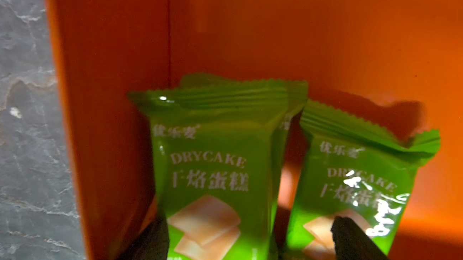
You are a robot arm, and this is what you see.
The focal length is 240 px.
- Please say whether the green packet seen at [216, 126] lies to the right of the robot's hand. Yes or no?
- no
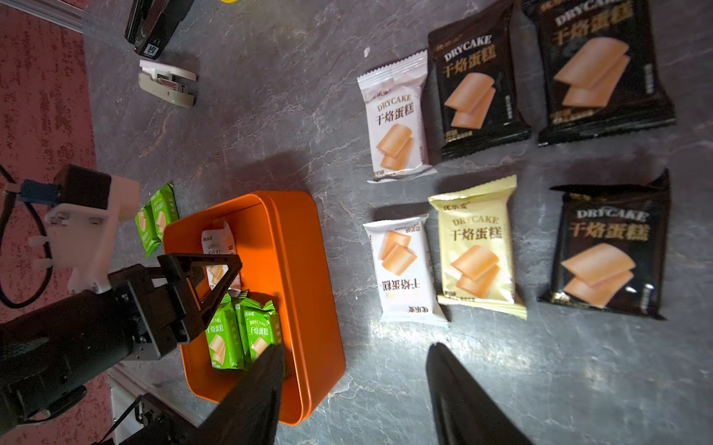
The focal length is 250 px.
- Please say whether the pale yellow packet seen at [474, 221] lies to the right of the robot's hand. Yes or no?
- yes
